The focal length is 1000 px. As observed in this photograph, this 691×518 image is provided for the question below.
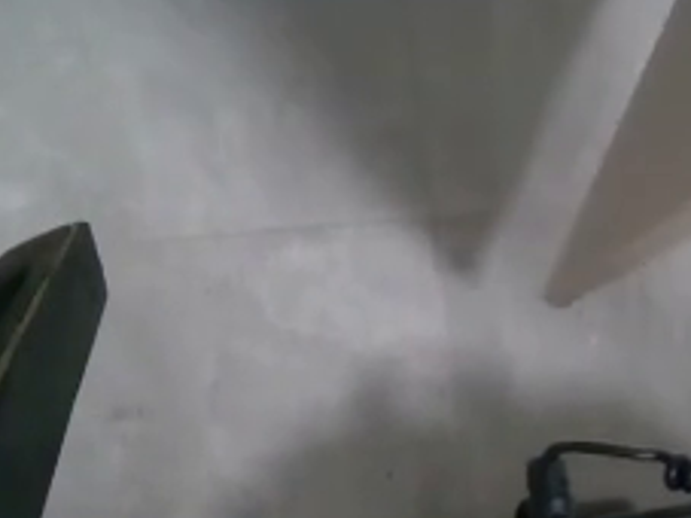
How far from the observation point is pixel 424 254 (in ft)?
2.560

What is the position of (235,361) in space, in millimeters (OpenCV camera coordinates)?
(-84, 77, 749)

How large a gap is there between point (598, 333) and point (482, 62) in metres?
0.242

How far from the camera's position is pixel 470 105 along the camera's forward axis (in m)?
0.812

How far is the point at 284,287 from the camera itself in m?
0.765

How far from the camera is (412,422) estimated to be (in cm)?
75.1

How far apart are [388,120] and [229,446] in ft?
0.937

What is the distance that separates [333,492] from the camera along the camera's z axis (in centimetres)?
73.5

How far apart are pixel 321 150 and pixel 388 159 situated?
54 millimetres

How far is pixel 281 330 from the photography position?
757 mm

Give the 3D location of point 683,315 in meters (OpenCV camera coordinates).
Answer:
(0.274, 0.046, 0.792)

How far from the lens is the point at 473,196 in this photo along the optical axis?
0.796 meters

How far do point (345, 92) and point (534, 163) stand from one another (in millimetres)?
163

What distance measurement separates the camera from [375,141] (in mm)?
797

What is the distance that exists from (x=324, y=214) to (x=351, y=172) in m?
0.041

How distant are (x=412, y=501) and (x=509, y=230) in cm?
22.7

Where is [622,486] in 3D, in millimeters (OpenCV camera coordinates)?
(166, 137, 584)

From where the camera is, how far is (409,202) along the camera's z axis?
79.0 centimetres

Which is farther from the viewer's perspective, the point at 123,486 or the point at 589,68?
the point at 589,68
